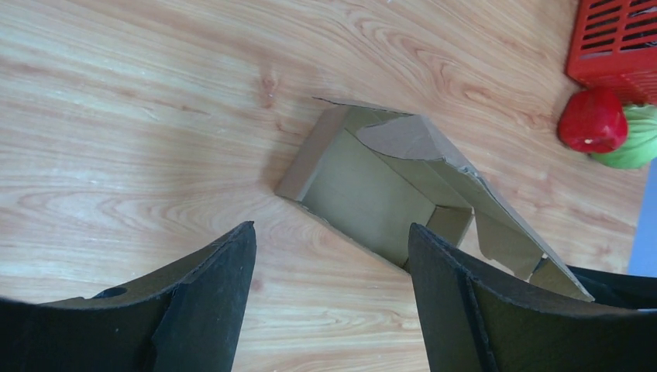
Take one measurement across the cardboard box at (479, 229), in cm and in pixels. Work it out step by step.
Physical size ≈ 26.7 cm
Edges: (310, 134), (584, 288)
Apparent size = √((584 − 310)² + (288 − 134)²) = 314 px
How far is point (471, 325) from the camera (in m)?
0.08
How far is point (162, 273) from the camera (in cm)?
8.7
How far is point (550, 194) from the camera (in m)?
0.51
